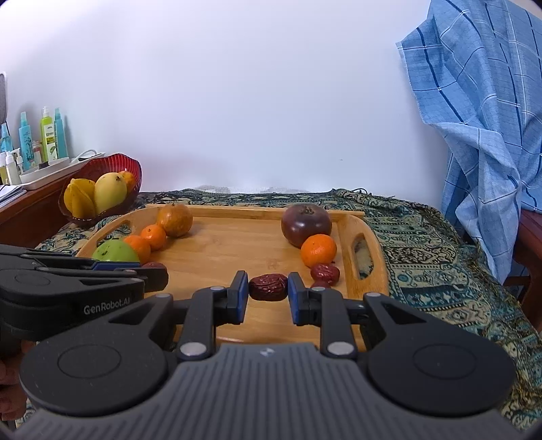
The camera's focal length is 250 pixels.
- At which pixel can you see a tangerine, and how far away, in cm?
- (318, 250), 26.3 cm
- Find the depth of point (137, 150).
- Somewhere near 65.7 cm.
- Point to a persimmon, then give the depth in cm.
- (306, 225), 29.9 cm
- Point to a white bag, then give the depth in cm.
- I can't see the white bag here.
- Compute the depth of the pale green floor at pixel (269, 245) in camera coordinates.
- I can't spot any pale green floor.
